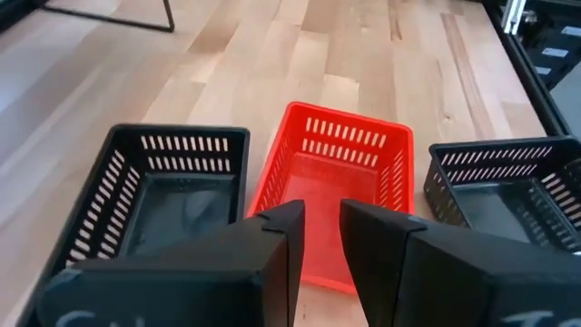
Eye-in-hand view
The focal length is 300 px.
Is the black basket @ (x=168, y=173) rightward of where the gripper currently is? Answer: nope
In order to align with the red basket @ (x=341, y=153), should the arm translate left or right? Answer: Measured against the claw, the red basket @ (x=341, y=153) lies right.
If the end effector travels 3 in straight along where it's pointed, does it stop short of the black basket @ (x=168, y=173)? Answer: yep
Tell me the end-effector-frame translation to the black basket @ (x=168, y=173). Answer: The hand-frame displacement from the fingertips to the black basket @ (x=168, y=173) is 5.0 in left, 1.8 in down and 6.3 in forward.
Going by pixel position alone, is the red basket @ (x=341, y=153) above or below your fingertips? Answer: In the picture, the red basket @ (x=341, y=153) is above the fingertips.
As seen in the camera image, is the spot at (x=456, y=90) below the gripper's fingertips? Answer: Nope.
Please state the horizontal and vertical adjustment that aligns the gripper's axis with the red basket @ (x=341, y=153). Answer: Aligning the claw with the red basket @ (x=341, y=153) in the end effector's frame takes 1.5 in right and 1.4 in down.
